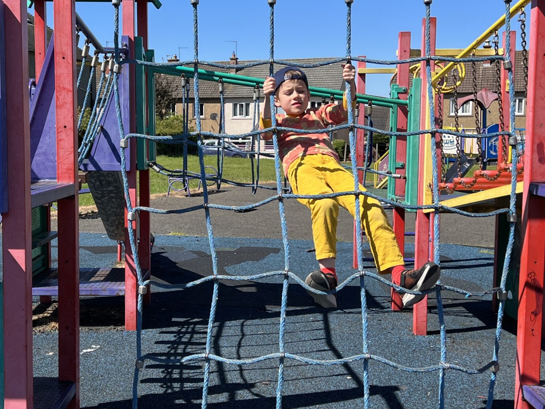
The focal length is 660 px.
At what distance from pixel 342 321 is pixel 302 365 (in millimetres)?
1137

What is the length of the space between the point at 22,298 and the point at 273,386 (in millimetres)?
2062

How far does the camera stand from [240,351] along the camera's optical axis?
180 inches

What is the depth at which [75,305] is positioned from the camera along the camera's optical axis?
3.05m

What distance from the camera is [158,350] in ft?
15.1

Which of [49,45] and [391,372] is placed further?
[391,372]

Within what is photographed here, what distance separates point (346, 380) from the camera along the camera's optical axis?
4.14m

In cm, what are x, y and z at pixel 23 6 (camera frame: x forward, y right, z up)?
(227, -88, 70)

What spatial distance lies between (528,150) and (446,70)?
11.5 ft

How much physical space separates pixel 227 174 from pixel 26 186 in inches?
693

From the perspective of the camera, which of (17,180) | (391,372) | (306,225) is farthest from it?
(306,225)

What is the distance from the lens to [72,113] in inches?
115

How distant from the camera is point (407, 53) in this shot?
20.5 ft

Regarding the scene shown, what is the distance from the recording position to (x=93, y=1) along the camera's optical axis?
698 cm

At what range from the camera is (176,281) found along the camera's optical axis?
6.78 metres

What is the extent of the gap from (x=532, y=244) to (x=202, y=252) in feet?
19.9

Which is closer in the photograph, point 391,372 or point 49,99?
point 49,99

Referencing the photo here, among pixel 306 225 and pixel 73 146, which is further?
pixel 306 225

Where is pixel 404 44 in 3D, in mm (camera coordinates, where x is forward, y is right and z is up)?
(6047, 1176, 1442)

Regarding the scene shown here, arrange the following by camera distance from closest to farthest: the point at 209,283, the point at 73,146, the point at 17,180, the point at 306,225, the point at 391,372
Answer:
1. the point at 17,180
2. the point at 73,146
3. the point at 391,372
4. the point at 209,283
5. the point at 306,225

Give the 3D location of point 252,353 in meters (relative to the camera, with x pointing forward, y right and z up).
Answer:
(4.55, -0.14, -1.01)

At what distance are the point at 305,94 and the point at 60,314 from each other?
1.85m

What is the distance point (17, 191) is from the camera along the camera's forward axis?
7.58 feet
